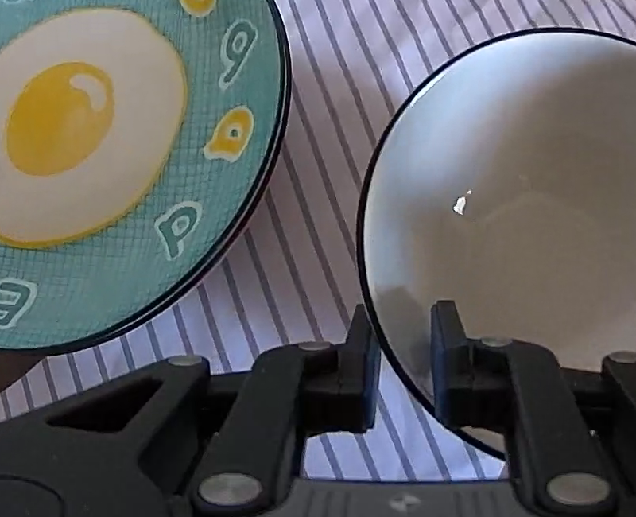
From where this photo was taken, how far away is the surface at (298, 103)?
262 millimeters
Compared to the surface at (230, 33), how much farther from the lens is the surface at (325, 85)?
35 millimeters
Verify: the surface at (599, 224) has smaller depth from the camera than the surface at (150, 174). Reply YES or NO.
YES
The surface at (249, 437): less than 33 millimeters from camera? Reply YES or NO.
NO
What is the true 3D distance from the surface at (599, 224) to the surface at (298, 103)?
144 millimeters
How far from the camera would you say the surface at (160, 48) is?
243 millimeters
